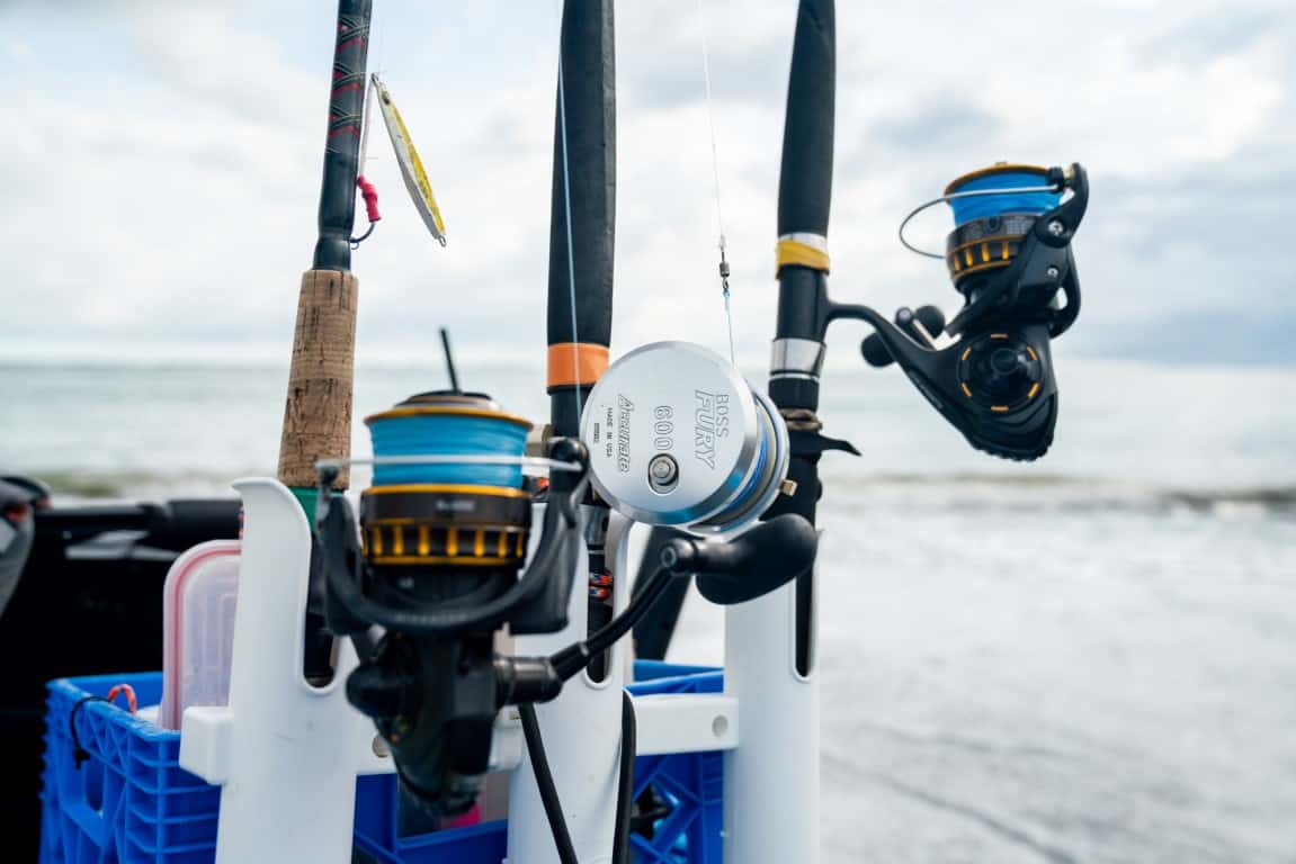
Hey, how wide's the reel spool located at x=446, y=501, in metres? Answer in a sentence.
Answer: Side to side, the width of the reel spool located at x=446, y=501 is about 0.068 metres.
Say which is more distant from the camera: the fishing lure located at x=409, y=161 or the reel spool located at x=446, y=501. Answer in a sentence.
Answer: Of the fishing lure located at x=409, y=161 and the reel spool located at x=446, y=501, the one farther from the camera is the fishing lure.
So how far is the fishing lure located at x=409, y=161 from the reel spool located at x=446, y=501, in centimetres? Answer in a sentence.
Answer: The segment joining the fishing lure located at x=409, y=161 and the reel spool located at x=446, y=501 has a length of 27.0 centimetres.
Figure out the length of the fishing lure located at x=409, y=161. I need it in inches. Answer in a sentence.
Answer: Lengthwise, the fishing lure located at x=409, y=161 comes in at around 3.8 inches.
